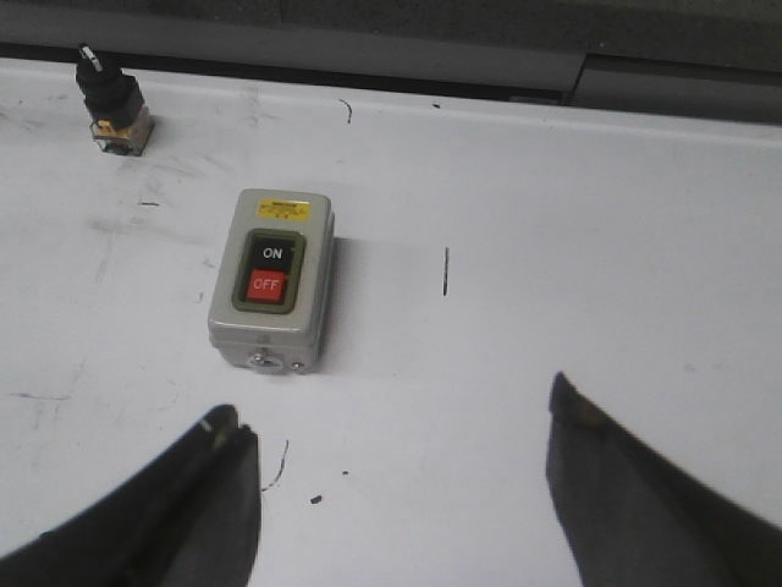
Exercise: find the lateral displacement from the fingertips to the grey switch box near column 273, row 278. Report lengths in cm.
Left by 6.6 cm.
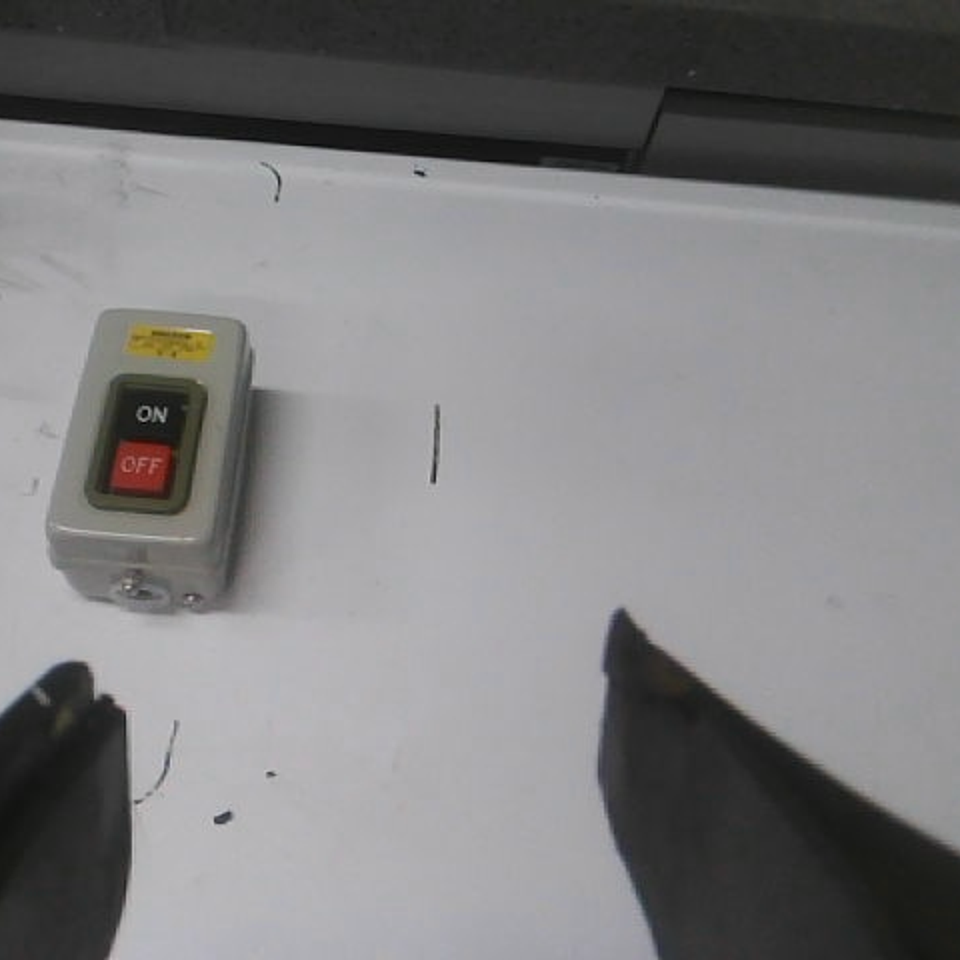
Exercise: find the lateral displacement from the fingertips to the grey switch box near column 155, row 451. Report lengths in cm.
Left by 6.5 cm.
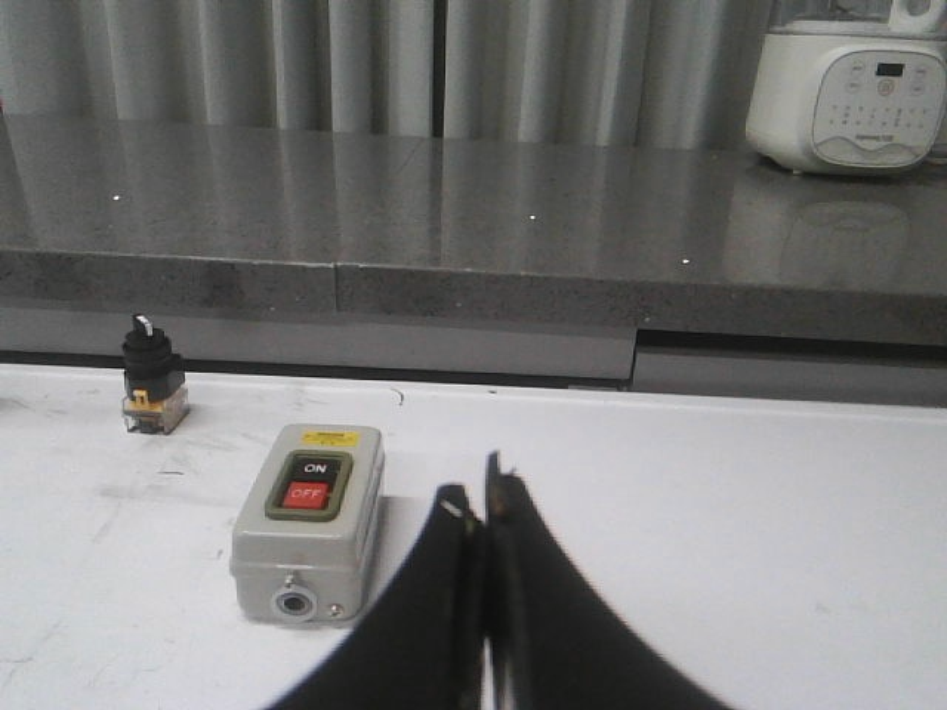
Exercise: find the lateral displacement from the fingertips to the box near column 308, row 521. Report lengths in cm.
Left by 7.6 cm.
